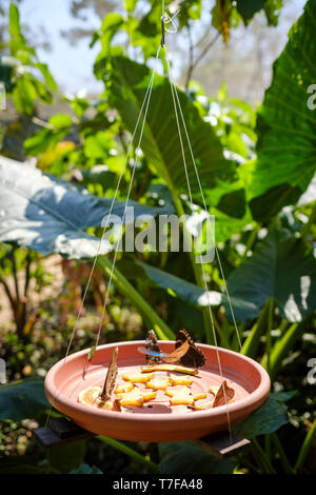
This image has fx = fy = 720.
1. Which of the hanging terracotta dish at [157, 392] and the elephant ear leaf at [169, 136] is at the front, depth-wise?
the hanging terracotta dish
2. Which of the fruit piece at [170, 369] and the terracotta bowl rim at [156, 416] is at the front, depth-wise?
the terracotta bowl rim
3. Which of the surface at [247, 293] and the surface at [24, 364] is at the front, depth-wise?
the surface at [247, 293]
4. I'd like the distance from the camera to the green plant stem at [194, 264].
1.71 m
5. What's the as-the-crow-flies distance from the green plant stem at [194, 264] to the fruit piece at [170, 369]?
0.57 m
